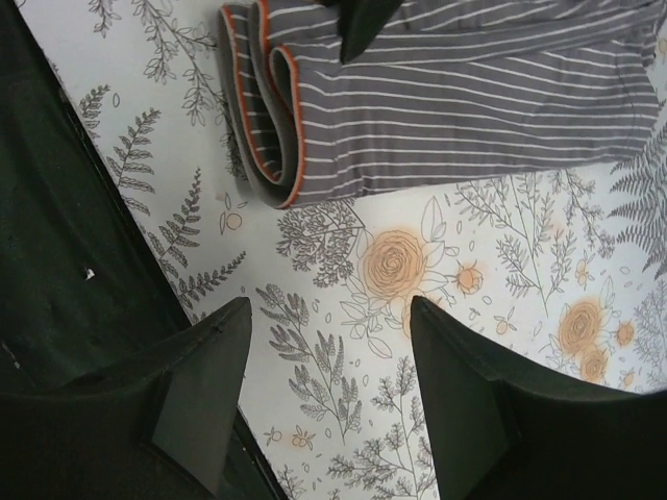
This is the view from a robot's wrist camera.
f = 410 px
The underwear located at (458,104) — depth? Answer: The underwear located at (458,104) has a depth from the camera of 21 cm.
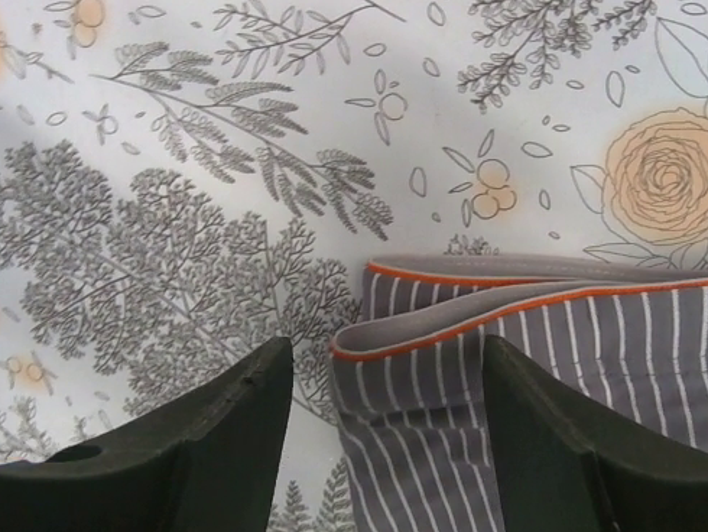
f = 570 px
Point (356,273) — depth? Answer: Point (356,273) has a depth from the camera of 18 cm.
